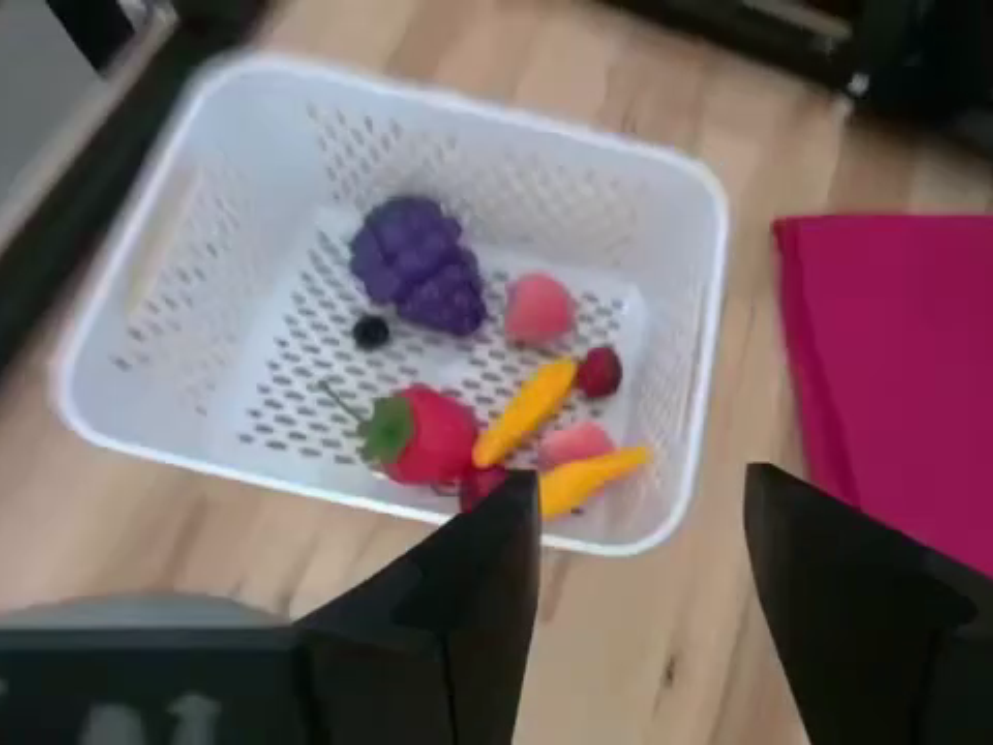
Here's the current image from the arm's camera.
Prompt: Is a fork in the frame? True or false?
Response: false

Prompt: Please estimate the fingertips' distance from the white perforated tub at (406,108). (Unit: cm)
Response: Approximately 19.8 centimeters.

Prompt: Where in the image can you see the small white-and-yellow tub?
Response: I can't tell, because I don't see any small white-and-yellow tub.

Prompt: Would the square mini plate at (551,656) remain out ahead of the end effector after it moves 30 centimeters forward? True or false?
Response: I can't find the square mini plate in this picture.

